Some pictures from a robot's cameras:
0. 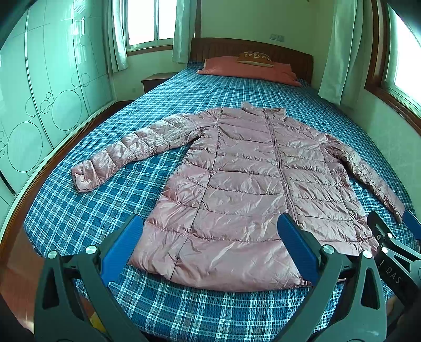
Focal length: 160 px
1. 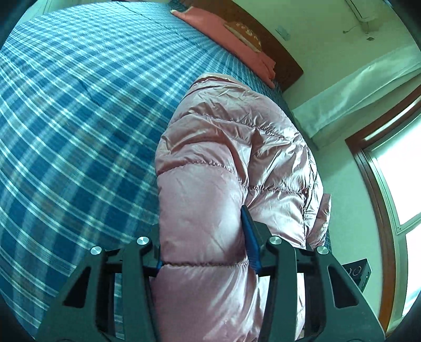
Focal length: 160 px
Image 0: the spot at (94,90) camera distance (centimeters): 166.9
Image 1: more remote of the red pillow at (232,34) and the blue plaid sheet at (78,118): red pillow
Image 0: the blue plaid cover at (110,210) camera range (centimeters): 31.8
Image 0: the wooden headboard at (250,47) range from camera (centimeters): 140.0
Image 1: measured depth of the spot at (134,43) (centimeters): 28.2
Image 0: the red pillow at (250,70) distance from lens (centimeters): 126.1
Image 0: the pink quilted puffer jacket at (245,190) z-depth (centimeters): 31.2
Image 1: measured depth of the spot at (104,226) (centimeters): 12.9
